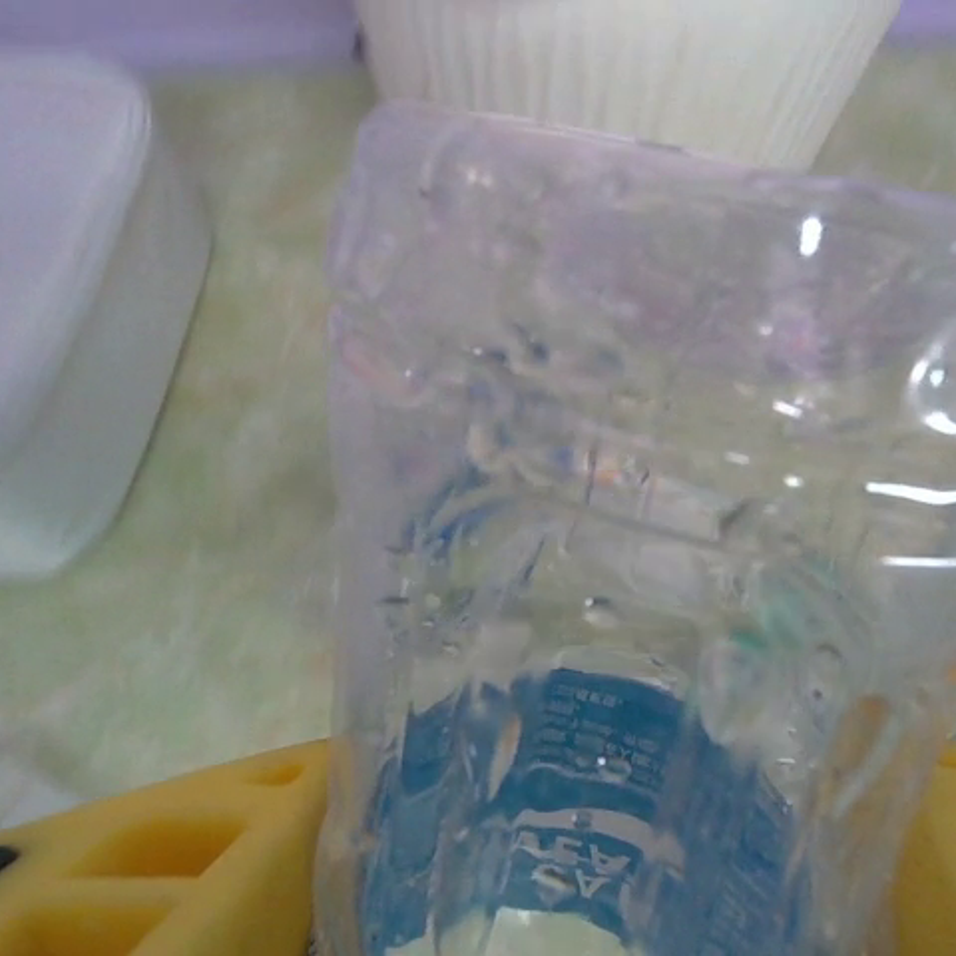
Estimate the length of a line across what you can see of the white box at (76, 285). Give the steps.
Physical size: about 22.0 cm
Edges: (76, 58), (76, 554)
Size in the image = 554 - 58 = 496 px
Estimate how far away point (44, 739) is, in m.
0.32
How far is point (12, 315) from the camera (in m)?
0.30
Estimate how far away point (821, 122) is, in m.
0.33
